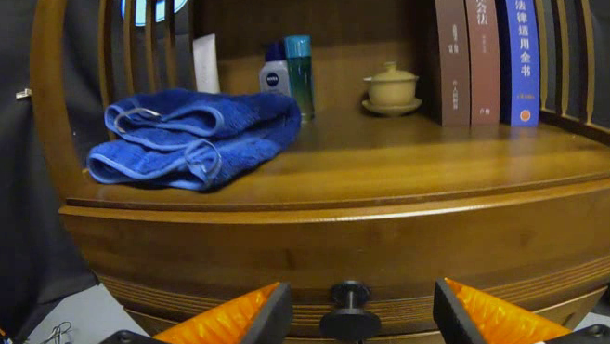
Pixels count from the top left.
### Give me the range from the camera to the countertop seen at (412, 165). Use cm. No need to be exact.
22 centimeters

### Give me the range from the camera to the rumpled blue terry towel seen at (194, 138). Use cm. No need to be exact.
24 centimeters

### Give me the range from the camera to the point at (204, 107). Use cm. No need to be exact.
24 centimeters

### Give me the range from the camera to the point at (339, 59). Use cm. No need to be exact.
46 centimeters

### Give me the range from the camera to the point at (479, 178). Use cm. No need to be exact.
17 centimeters

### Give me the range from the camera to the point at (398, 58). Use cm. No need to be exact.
44 centimeters

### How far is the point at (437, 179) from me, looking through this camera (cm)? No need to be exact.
18 centimeters

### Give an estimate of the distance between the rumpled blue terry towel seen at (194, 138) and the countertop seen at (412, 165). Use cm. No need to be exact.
17 centimeters

